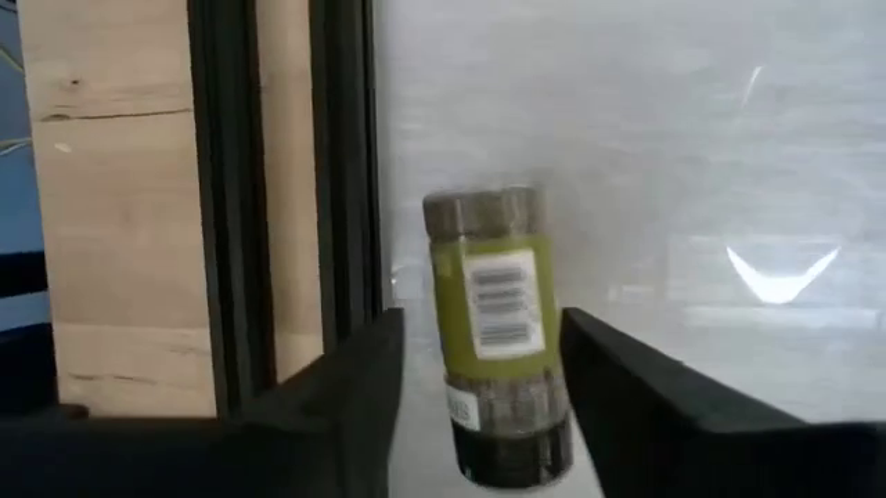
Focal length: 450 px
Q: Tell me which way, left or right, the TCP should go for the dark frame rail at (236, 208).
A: left
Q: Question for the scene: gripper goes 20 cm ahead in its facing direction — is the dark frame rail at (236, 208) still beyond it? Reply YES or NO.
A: NO
